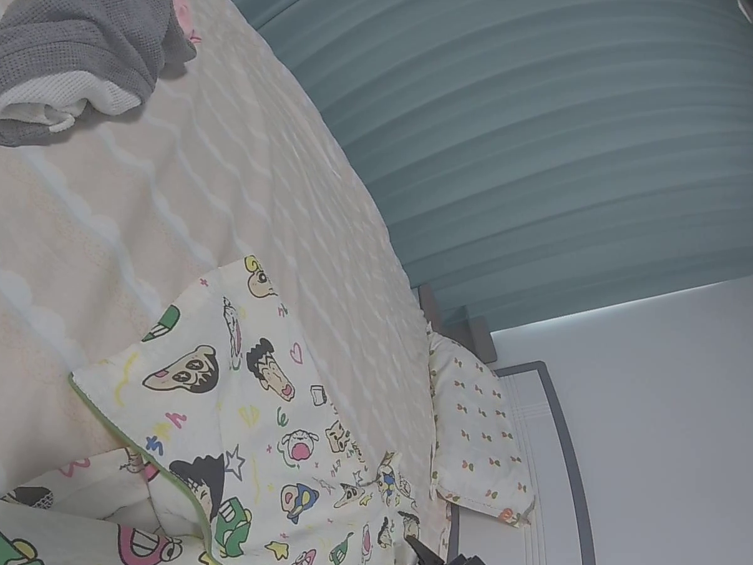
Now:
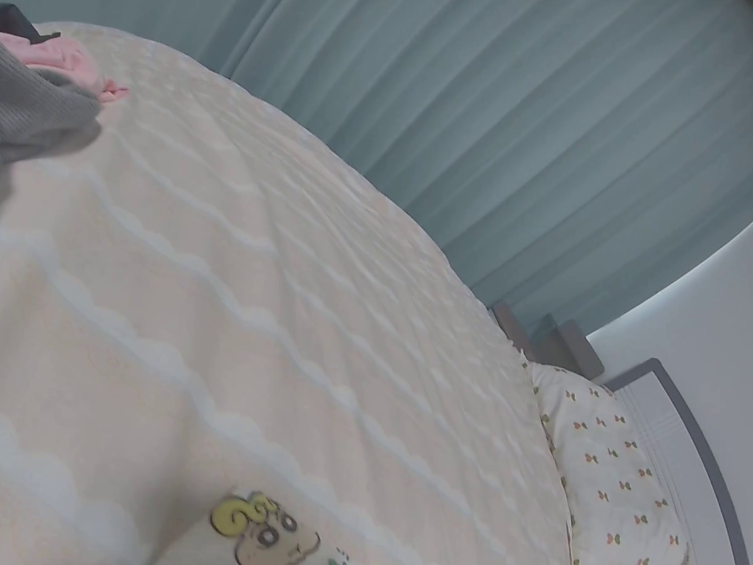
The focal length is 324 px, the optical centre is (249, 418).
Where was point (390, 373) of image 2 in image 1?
[318, 267]
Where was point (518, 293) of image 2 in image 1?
[443, 281]
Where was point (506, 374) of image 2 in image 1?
[407, 325]
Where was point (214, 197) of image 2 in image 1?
[243, 136]
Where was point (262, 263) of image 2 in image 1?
[263, 183]
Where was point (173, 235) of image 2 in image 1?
[223, 152]
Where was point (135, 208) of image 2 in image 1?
[206, 129]
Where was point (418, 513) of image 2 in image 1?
[319, 333]
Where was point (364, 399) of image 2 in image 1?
[301, 269]
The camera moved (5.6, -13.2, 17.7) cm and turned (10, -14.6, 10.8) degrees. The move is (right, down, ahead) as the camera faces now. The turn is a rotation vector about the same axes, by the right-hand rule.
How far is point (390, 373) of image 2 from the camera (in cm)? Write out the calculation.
Same point in image 1: (318, 267)
Lens distortion: too large to triangulate
Depth: about 27.2 cm
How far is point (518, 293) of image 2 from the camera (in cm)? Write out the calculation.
Same point in image 1: (443, 281)
Lens distortion: too large to triangulate
Depth: about 101.7 cm
